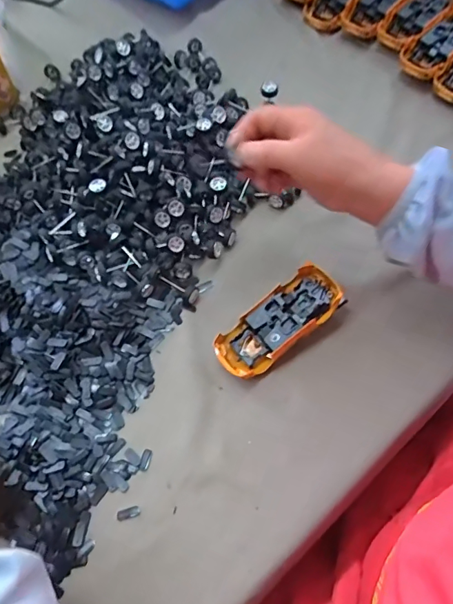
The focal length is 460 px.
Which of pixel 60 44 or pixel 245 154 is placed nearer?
pixel 245 154

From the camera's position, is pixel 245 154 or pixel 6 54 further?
pixel 6 54

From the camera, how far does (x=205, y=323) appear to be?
46.7 centimetres

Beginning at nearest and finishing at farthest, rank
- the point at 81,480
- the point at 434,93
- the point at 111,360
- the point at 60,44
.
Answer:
1. the point at 81,480
2. the point at 111,360
3. the point at 434,93
4. the point at 60,44

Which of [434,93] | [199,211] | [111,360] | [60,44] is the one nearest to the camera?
[111,360]

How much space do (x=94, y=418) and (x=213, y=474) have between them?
0.124 meters

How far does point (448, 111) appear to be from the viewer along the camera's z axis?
1.913 ft

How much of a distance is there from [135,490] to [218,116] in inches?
16.44

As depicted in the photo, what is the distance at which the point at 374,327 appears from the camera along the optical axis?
0.456 m

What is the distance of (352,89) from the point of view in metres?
0.633

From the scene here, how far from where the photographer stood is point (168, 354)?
0.455m

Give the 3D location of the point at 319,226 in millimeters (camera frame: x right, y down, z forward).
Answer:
(101, -79, 508)

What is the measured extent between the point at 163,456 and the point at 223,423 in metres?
0.062

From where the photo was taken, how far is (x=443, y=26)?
61.1cm

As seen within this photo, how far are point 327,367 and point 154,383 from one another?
16.8 centimetres

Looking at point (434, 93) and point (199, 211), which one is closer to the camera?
point (199, 211)

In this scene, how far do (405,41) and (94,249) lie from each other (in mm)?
465

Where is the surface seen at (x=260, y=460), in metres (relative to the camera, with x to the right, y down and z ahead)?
(0.031, 0.142, 0.396)

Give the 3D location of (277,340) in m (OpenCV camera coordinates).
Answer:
(0.048, 0.038, 0.427)

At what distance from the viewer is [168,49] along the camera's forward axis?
672mm

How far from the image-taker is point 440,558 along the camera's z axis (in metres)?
0.244

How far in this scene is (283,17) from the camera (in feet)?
2.290

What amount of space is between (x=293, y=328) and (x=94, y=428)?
8.12 inches
